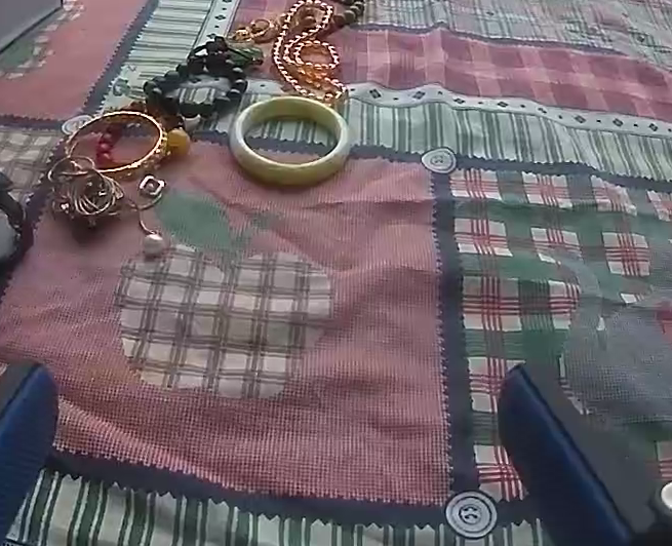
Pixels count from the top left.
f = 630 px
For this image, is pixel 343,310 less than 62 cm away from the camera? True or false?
True.
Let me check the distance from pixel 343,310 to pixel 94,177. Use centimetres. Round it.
I'd say 16 cm.
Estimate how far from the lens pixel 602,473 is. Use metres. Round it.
Pixel 602,473 sits about 0.08 m away.
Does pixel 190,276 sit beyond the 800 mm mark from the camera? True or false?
False.
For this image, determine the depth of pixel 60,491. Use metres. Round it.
0.25 m or so.
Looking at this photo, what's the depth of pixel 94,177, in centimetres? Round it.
Roughly 35 cm.
